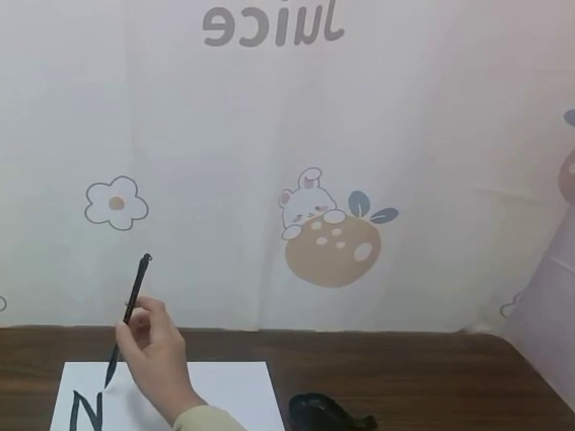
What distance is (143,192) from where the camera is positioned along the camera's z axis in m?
0.605

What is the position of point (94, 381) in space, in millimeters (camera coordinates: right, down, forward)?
(-258, 254, 596)

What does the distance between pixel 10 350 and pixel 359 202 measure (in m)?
0.560

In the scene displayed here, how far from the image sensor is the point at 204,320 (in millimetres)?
715

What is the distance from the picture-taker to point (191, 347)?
2.389 feet

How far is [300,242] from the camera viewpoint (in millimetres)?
712

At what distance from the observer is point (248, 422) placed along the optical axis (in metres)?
1.001

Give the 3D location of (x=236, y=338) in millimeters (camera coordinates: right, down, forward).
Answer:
(-76, 215, 744)

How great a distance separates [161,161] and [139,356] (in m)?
0.272

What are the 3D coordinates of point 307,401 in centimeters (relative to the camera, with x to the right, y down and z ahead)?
(2.7, 26.8, 62.5)

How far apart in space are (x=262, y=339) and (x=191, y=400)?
0.852 feet

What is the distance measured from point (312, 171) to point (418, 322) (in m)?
0.349

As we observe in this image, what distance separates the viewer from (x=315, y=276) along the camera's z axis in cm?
74.2

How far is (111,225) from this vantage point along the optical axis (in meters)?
0.620

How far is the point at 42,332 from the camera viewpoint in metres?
0.672

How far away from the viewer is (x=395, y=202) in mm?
695
